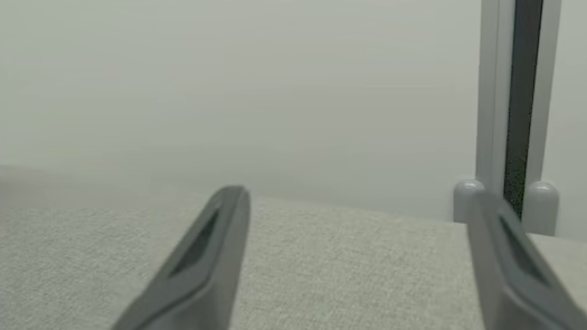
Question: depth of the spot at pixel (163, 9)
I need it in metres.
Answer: 0.732

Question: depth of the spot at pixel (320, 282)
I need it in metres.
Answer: 0.294

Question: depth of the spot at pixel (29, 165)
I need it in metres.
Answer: 0.972

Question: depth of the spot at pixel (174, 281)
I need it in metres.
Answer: 0.085

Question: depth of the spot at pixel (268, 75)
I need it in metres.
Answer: 0.707

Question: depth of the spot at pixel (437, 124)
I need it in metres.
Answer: 0.636

